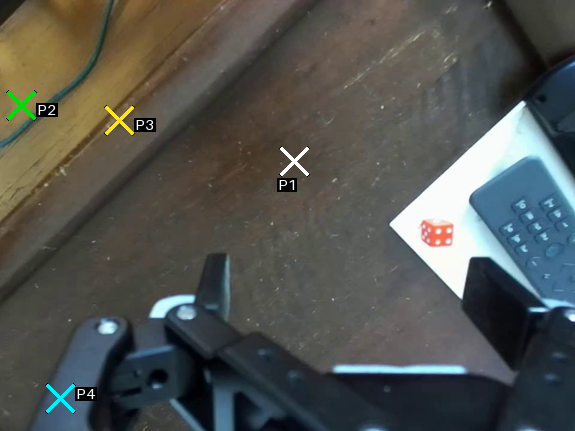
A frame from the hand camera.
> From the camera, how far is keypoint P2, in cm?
77.7 cm
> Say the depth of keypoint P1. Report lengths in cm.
28.1 cm
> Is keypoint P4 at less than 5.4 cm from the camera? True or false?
false
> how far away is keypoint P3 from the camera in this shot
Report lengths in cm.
23.3 cm
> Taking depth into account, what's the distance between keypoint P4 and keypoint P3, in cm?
18.0 cm
